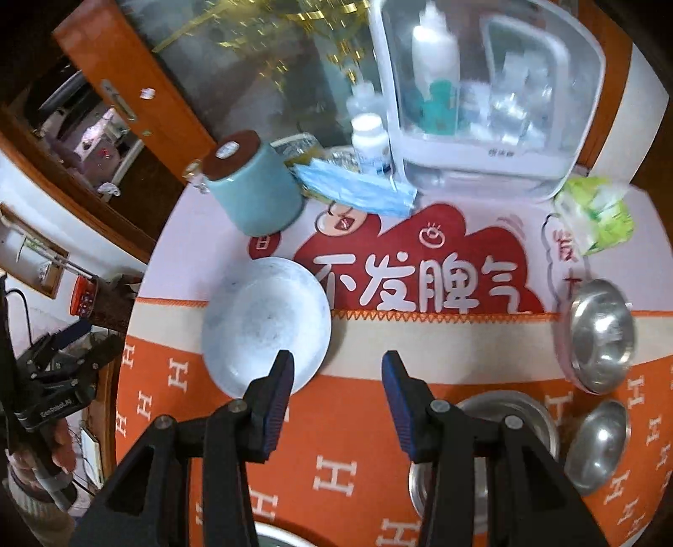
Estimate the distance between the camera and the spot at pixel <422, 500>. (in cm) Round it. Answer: 16
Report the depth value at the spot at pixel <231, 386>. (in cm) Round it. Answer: 27
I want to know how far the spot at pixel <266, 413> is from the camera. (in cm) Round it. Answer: 8
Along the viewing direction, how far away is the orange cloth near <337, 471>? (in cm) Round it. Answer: 23
